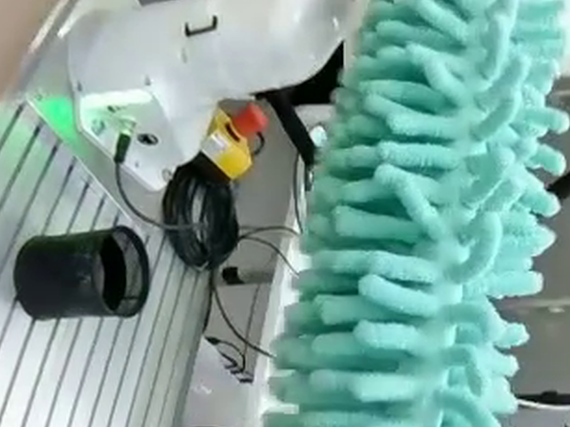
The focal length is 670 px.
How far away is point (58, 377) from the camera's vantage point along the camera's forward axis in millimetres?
616

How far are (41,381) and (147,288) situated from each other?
13.7cm

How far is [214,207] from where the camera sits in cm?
88.2

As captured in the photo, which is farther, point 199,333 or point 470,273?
point 199,333

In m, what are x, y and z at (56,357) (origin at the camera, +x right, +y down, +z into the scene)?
(-0.222, 0.137, 0.616)

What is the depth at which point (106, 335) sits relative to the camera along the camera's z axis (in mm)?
692

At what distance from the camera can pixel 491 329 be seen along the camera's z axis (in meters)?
0.186

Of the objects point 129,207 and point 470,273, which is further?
point 129,207

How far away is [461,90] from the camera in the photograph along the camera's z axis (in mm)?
201

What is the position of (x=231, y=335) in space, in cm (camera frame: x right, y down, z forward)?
(-6.9, 15.5, 84.8)

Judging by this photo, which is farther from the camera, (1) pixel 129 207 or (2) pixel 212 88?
(1) pixel 129 207

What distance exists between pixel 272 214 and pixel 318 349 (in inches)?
30.55

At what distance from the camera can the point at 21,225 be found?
0.590 m

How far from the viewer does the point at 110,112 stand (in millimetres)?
663

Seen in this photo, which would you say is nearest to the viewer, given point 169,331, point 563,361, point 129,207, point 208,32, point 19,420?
point 19,420

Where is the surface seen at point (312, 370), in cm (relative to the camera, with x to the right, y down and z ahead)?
(0.8, 4.4, 18.4)

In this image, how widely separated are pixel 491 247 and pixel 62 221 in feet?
1.767

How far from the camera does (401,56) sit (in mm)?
207

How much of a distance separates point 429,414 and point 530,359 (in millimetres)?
2452

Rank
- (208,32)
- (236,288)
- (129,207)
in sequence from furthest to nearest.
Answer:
(236,288)
(129,207)
(208,32)

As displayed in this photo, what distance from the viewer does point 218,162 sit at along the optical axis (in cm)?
84.0

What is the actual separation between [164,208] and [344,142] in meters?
0.623

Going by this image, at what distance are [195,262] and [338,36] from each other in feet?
1.230
